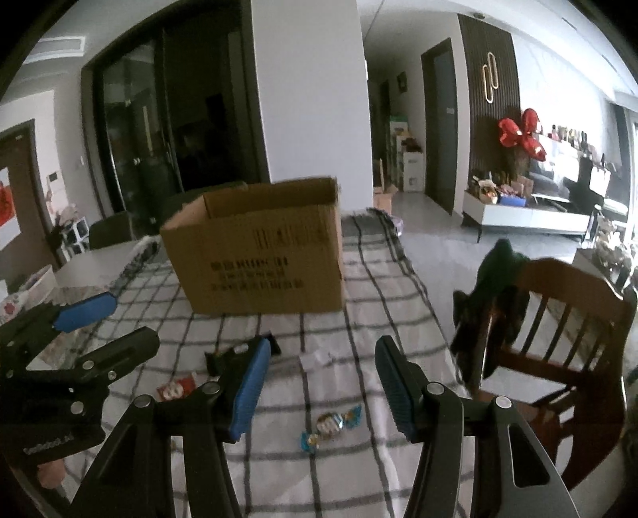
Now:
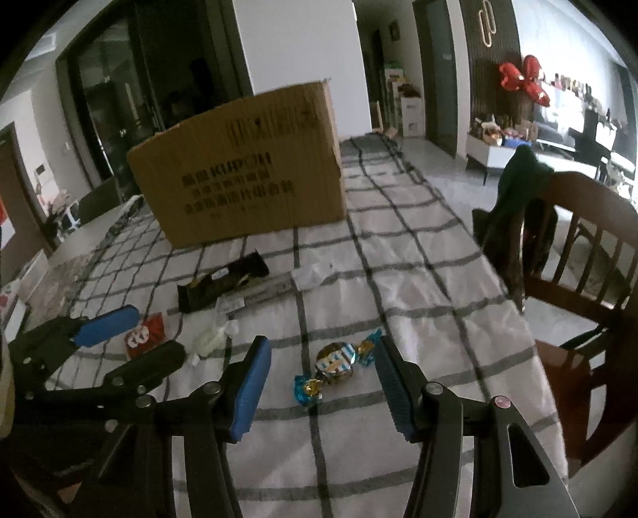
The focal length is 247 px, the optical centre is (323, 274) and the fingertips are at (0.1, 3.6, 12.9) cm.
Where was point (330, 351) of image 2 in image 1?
[326, 418]
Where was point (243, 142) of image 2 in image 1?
[266, 246]
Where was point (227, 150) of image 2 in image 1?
[252, 250]
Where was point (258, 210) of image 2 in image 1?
[273, 296]
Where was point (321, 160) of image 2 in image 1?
[328, 268]
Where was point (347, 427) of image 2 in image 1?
[335, 466]
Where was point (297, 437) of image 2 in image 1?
[301, 471]
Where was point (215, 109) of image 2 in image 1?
[245, 215]
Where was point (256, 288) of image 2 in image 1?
[273, 366]
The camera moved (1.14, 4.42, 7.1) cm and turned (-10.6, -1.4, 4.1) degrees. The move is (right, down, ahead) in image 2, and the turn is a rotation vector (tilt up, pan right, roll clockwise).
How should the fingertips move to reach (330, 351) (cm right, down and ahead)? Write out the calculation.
In image 1: (326, 418)
Lens distortion: too large to triangulate
Depth ~ 14.2 cm
Right of the camera ~ 0.4 cm
Down from the camera ~ 4.6 cm
Offset = (right, down, depth) - fingertips = (0.4, 4.6, 14.2) - (0.1, 3.6, 12.9) = (0.3, 1.0, 1.3) cm
Between the fingers? maybe
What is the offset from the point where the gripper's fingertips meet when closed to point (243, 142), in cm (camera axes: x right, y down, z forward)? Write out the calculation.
In image 1: (266, 246)
Lens distortion: too large to triangulate
Depth ~ 19.3 cm
Right of the camera ~ -7.2 cm
Down from the camera ~ -12.1 cm
Offset = (right, down, depth) - fingertips = (-7.2, -12.1, 19.3) - (0.1, 3.6, 12.9) = (-7.3, -15.7, 6.4) cm
Between the fingers? no
